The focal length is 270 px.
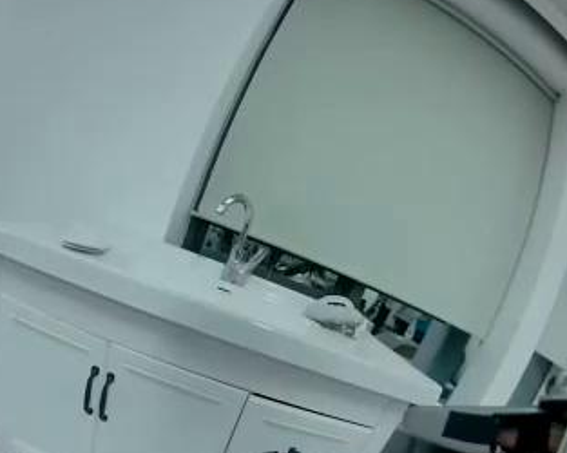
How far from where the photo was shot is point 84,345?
436 millimetres

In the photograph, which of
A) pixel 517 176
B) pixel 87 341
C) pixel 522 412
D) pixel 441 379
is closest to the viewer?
pixel 522 412

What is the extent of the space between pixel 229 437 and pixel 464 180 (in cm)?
145.2

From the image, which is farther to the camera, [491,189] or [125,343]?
[491,189]

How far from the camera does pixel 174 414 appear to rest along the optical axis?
1.437 ft

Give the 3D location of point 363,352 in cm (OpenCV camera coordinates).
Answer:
(21.4, 31.9, 64.7)

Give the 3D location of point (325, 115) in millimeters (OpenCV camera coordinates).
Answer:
(175, -483, 1216)

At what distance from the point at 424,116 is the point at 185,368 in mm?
1419

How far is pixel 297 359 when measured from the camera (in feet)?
1.419

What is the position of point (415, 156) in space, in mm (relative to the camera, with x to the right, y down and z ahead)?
(591, -341, 1239)

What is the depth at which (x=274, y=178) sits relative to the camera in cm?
117.0

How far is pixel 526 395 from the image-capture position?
1416 millimetres

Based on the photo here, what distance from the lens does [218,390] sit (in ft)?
1.479

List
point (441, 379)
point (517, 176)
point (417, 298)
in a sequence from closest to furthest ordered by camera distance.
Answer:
point (417, 298)
point (517, 176)
point (441, 379)

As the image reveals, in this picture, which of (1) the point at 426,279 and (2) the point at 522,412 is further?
(1) the point at 426,279

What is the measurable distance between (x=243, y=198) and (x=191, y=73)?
0.561 meters

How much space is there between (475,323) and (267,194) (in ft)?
3.985

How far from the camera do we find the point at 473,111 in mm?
1302

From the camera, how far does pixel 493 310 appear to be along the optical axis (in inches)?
47.89

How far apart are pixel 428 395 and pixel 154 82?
128.2 centimetres

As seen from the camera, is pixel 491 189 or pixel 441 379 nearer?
pixel 491 189

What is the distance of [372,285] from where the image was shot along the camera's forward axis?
1164 millimetres

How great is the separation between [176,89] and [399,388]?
45.32 inches
